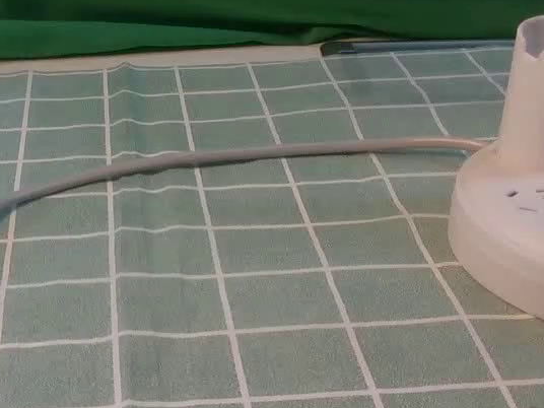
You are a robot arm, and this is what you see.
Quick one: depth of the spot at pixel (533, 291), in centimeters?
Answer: 38.3cm
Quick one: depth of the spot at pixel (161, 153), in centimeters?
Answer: 49.3cm
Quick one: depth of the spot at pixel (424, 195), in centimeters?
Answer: 46.8cm
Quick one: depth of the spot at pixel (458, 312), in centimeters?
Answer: 38.7cm
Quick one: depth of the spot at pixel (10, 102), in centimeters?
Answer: 54.5cm
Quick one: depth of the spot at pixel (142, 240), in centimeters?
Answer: 42.4cm
